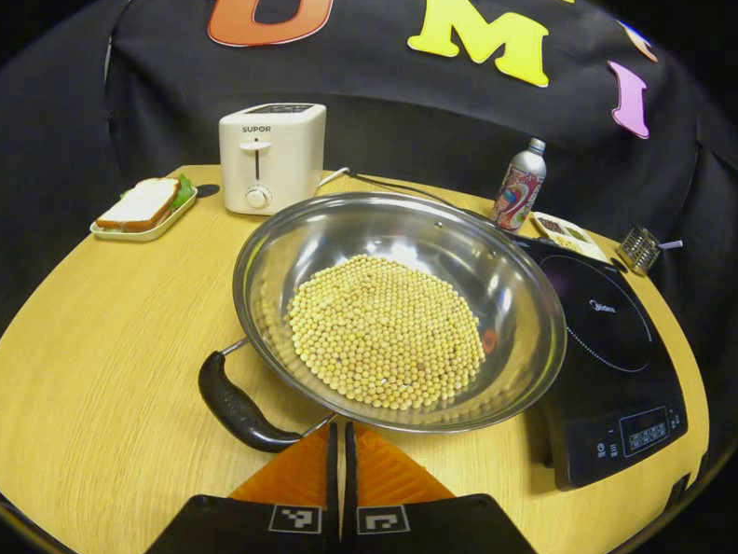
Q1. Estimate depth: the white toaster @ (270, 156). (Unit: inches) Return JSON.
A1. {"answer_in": 12.3}

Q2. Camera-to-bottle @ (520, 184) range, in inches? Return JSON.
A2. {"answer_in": 15.6}

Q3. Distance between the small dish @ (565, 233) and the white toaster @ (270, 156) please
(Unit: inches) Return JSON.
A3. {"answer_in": 20.2}

